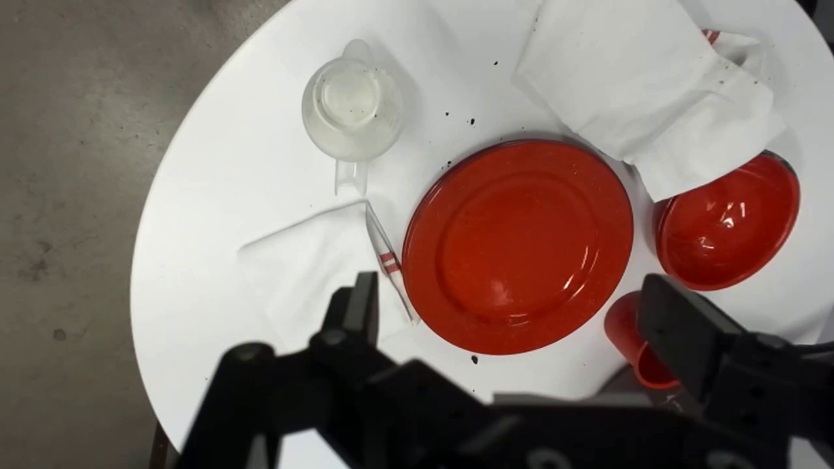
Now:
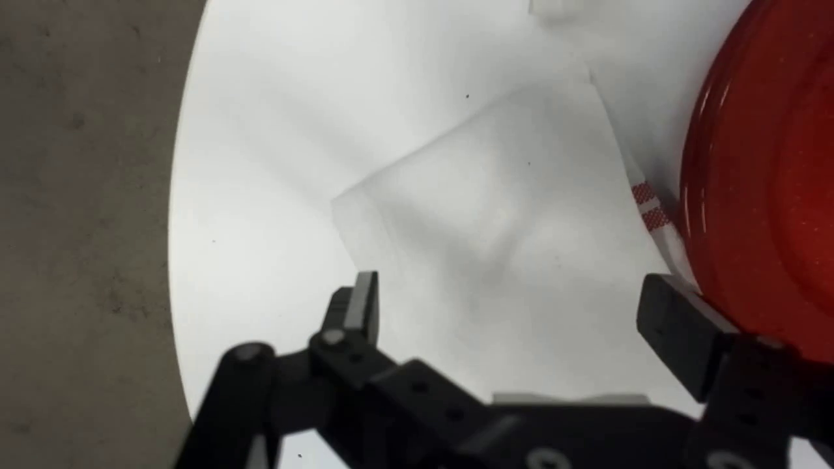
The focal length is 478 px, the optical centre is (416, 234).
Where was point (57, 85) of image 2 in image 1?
out of view
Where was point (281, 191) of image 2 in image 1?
[205, 245]
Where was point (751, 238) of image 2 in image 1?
[427, 282]
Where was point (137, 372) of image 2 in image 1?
out of view
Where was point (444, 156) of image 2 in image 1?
[297, 235]
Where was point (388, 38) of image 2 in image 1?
[270, 178]
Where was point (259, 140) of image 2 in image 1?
[194, 219]
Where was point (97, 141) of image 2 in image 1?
out of view
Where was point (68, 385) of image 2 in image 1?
out of view
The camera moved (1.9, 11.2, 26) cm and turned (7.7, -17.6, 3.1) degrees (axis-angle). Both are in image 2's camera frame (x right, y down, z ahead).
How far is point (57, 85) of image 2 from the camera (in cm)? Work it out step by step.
Same point in image 1: out of view, so can't triangulate
Depth by eye ≈ 104.6 cm
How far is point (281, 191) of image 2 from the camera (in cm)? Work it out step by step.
Same point in image 1: (205, 245)
Lens distortion: small
With the camera's turn undone = (205, 245) rotated by (-7.7, 17.6, -3.1) degrees = (365, 314)
Parallax in y = 314 - 191 = 123 px
Pixels from centre = 314 - 234 = 80 px
Depth = (focal length × move down - pixels from centre × move ahead) / parallax = (478 × 11.2 - 80 × 26) / 123 = (5353.6 - 2080) / 123 = 3273.6 / 123 = 26.6 cm
